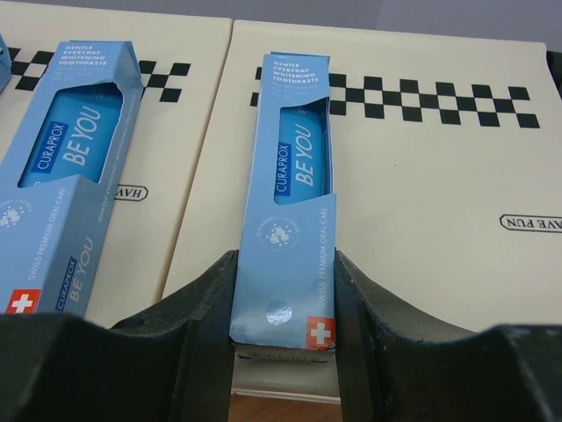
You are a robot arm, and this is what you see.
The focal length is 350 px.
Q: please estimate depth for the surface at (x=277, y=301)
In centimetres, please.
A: The depth is 11.9 centimetres.
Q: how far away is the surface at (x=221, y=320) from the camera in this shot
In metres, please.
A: The surface at (x=221, y=320) sits about 0.095 metres away.
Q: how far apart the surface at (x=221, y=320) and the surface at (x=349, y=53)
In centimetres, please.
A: It comes to 21.6 centimetres.
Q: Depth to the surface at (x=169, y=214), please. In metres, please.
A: About 0.179 metres from the camera.
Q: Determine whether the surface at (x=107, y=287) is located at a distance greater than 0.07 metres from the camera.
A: Yes.
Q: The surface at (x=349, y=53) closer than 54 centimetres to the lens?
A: Yes.
